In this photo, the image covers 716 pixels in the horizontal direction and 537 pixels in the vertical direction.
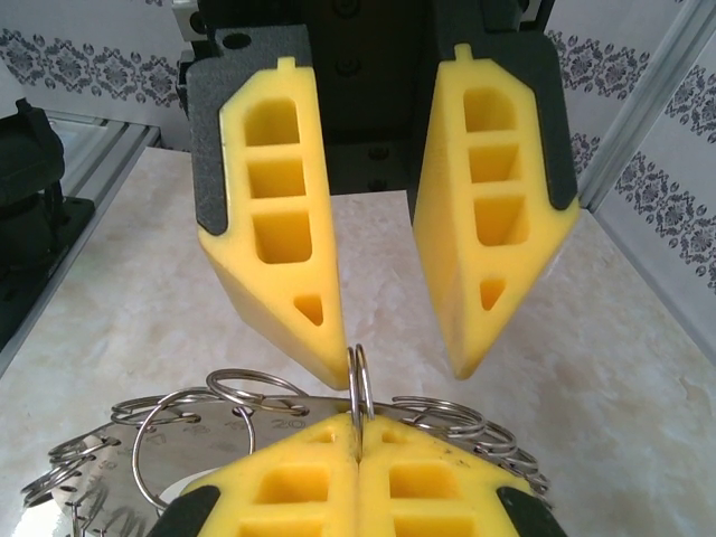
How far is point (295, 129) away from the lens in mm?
94

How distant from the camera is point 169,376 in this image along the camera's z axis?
1.178 ft

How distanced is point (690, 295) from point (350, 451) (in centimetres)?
68.4

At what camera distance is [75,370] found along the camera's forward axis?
34.5cm

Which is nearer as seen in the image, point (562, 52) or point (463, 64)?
point (463, 64)

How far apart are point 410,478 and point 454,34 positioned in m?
0.09

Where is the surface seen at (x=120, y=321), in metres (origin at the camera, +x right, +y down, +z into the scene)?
(-0.212, 0.043, 0.389)

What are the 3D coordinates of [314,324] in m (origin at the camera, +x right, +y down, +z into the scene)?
(-0.008, 0.010, 0.085)

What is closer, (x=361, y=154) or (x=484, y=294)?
(x=484, y=294)

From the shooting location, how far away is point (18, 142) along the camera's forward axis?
13.07 inches

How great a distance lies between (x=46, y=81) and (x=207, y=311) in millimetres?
461

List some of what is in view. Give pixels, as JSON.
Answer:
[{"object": "keyring", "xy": [358, 384]}]

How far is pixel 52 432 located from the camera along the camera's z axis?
0.31 meters

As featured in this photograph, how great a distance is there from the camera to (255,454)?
0.07m

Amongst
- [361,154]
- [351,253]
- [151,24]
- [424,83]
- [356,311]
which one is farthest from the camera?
[151,24]

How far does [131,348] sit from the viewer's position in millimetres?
371

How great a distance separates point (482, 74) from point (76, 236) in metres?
0.48

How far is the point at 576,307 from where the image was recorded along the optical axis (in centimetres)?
53.7
